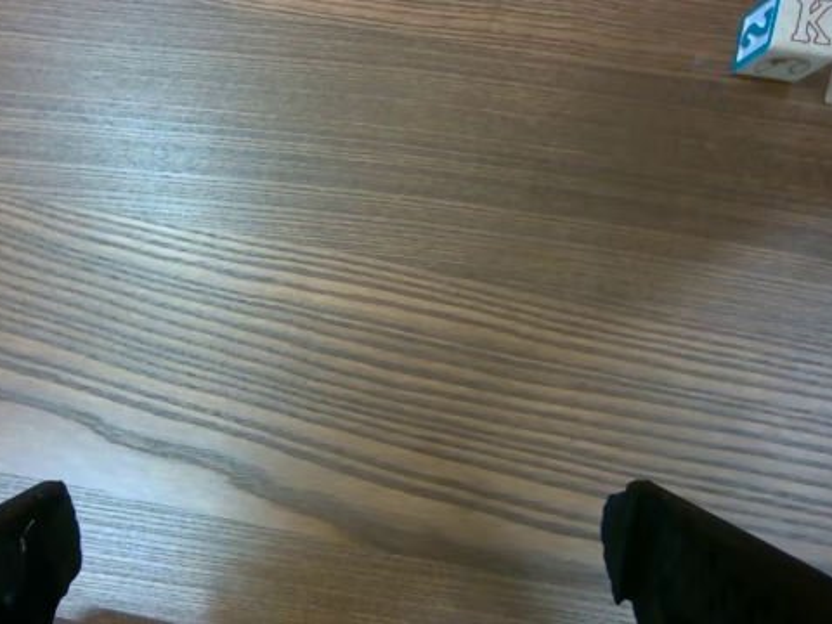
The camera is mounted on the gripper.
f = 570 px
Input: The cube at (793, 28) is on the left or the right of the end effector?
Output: Right.
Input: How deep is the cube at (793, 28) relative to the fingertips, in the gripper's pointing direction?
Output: Roughly 21.0 centimeters.
